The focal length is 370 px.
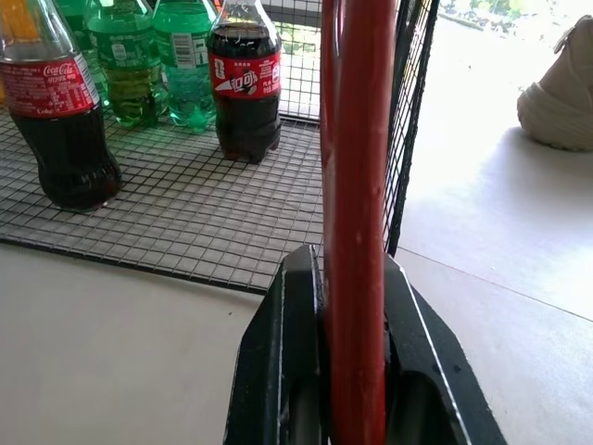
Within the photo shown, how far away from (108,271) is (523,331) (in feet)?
0.868

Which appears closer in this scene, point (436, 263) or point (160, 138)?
point (436, 263)

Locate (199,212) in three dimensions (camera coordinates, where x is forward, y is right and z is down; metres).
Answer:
(0.283, -0.073, -0.006)

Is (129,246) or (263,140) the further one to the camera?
(263,140)

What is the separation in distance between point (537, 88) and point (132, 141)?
441mm

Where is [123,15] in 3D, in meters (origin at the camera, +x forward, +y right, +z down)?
(0.315, -0.149, -0.179)

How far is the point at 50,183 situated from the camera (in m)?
0.257

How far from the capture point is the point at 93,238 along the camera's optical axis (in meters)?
0.254

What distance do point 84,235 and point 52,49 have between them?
121 millimetres

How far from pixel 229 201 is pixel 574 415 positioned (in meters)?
0.254

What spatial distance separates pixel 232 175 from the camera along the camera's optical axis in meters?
0.326

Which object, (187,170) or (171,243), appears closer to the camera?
(171,243)

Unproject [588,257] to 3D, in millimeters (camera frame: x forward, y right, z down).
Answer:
(275, 226, 29)

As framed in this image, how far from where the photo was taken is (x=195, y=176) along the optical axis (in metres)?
0.321

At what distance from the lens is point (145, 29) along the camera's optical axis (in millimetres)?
323

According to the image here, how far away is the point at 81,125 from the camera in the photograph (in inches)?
9.49

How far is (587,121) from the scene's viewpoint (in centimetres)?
37.7

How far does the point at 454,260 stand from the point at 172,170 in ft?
0.807

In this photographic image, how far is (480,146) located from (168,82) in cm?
34.2

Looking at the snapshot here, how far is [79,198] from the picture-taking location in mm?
263

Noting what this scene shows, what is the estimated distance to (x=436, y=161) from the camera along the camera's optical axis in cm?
37.6
